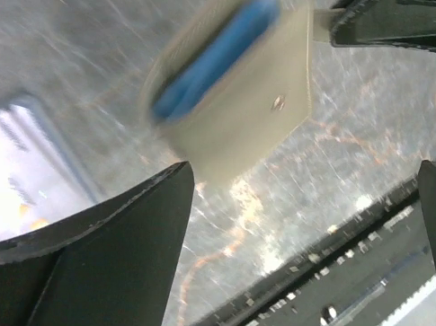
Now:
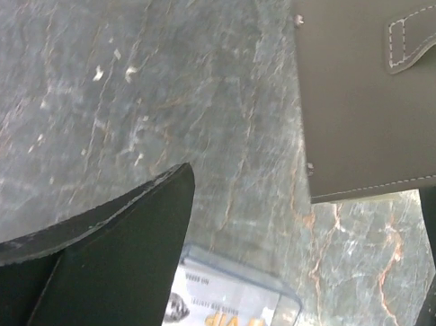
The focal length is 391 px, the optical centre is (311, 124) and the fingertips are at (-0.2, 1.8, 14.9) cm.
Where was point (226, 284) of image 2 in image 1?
[44, 166]
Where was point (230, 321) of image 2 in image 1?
[19, 207]
